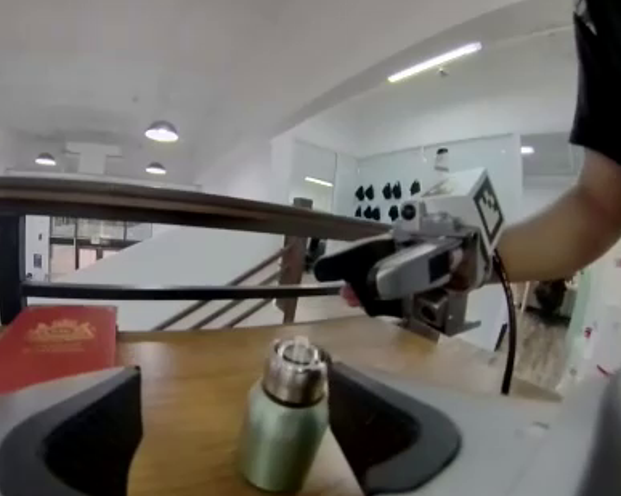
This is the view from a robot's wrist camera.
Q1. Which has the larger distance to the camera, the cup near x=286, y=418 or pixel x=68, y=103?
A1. Pixel x=68, y=103

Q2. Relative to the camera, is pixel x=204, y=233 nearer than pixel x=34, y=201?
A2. No

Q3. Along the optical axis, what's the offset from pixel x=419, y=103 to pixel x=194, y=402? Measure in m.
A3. -2.95 m

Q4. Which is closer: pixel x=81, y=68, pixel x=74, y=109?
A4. Pixel x=81, y=68

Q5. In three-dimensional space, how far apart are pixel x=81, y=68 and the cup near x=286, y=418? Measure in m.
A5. 4.50 m

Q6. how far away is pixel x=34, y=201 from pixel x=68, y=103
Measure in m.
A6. 4.77 m

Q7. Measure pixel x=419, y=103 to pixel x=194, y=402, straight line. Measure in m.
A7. 4.06 m

